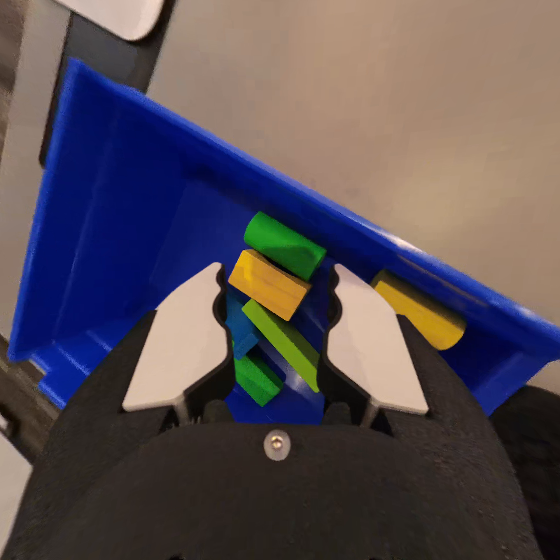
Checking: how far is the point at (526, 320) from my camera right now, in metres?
0.084 metres.
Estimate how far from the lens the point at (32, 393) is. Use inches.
67.2 inches.
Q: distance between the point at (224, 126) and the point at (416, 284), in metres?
0.203 metres.
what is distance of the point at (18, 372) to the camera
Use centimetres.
172.0 centimetres.
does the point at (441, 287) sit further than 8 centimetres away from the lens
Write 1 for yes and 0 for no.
1
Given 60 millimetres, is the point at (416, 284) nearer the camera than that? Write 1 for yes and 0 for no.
0
